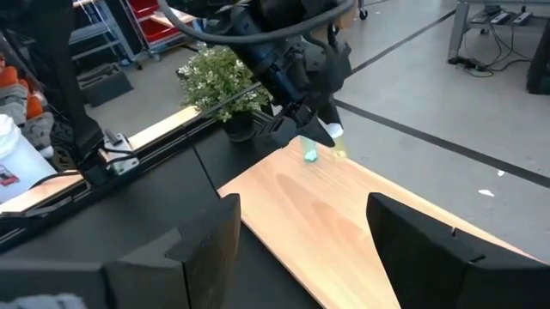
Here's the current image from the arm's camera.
In the end effector frame, the vertical misalignment between the approach axis and the plant is 0.7 inches up.
The sideways correction needed to align the end effector with the plant is 4.6 inches left.
Right now, the yellow bottle seen at [335, 129] is 12.1 inches from the gripper tips.
Along the gripper's pointing direction, the plant lies ahead of the fingertips by 16.5 inches.
